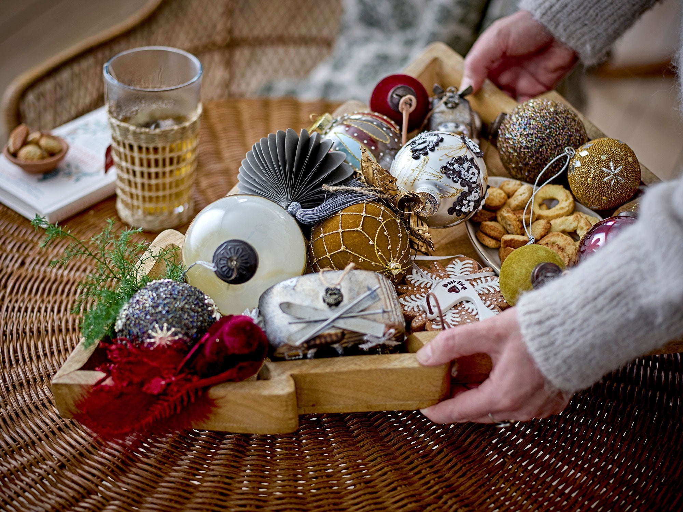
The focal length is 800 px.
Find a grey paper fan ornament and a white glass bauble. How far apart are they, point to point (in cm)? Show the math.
Grey paper fan ornament: pixel (295, 173), depth ≈ 76.9 cm
White glass bauble: pixel (257, 237), depth ≈ 71.4 cm
Gap in the image plane ≈ 7.0 cm
Depth gap = 76.9 - 71.4 = 5.5 cm
Total distance = √(gap in the image plane² + depth gap²) = √(7.0² + 5.5²) = 8.9 cm
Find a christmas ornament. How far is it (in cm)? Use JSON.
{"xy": [332, 318], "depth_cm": 67.0}
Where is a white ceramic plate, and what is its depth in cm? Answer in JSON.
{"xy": [491, 252], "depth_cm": 86.2}
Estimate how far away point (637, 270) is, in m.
0.62
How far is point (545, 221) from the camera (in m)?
0.86
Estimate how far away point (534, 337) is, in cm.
64.8
